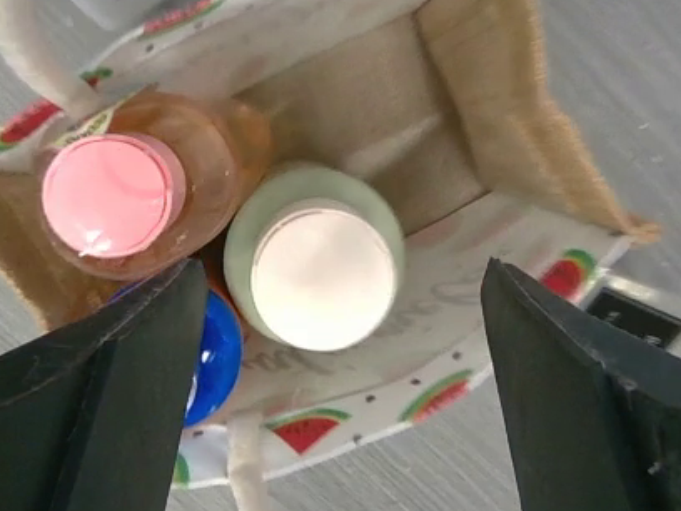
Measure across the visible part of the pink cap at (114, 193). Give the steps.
Physical span: about 3.0 cm
Edges: (114, 134), (114, 256)
Span in pixels = 256 - 134 = 122 px
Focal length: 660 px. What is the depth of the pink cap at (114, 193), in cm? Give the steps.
Distance = focal length * physical span / span in pixels = 660 * 3.0 / 122 = 16.2 cm
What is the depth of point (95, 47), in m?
0.35
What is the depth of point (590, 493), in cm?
8.3
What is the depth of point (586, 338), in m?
0.10
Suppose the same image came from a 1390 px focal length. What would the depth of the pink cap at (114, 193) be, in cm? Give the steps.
Distance = focal length * physical span / span in pixels = 1390 * 3.0 / 122 = 34.2 cm
